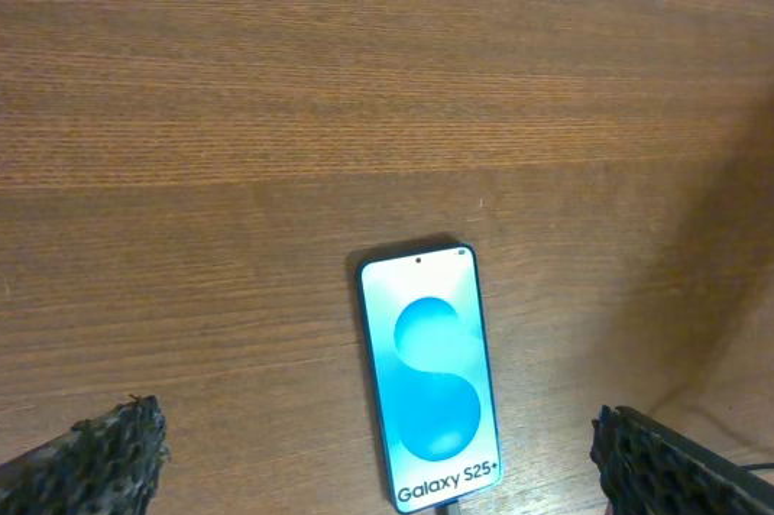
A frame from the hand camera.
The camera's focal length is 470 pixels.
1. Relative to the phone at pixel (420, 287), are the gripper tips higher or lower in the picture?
In the picture, the gripper tips appear lower than the phone at pixel (420, 287).
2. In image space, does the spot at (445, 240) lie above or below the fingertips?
The spot at (445, 240) appears above the fingertips in the image.
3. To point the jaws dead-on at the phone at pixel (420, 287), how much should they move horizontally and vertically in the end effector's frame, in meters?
You'd move 0.020 m to the right and 0.067 m down.
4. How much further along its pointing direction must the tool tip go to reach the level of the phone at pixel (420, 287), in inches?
Approximately 7.0 in.
